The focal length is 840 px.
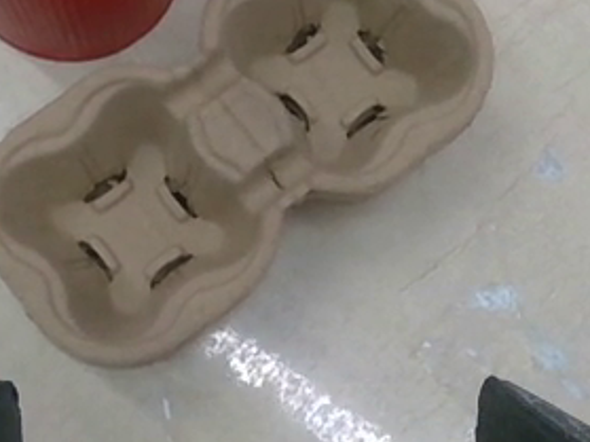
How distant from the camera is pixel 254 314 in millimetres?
380

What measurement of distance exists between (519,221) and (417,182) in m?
0.052

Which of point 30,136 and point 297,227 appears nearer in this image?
point 30,136

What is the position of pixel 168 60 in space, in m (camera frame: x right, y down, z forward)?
(-0.060, -0.075, 0.399)

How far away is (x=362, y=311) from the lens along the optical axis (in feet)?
1.267

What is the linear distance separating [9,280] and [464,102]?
190mm

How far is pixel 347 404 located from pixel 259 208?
0.108 m

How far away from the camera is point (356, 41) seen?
0.378 meters

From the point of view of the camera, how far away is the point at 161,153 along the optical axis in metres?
0.361

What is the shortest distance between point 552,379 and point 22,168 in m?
0.255

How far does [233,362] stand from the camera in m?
0.375

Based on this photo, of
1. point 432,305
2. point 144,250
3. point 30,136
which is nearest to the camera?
point 30,136

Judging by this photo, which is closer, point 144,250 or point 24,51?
point 144,250

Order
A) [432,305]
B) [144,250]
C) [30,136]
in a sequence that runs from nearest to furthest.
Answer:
[30,136], [144,250], [432,305]

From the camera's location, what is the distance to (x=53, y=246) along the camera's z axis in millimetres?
330

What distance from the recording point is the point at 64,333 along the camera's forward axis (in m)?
0.305

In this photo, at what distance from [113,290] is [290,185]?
0.292 ft

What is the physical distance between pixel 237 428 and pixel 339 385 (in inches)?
1.98

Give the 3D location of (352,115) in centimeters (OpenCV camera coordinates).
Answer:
(2.4, -4.6, 37.2)

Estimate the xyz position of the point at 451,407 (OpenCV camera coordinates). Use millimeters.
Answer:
(72, 86, 382)

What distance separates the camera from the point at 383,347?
0.384 metres

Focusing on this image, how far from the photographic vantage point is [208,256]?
1.142 feet
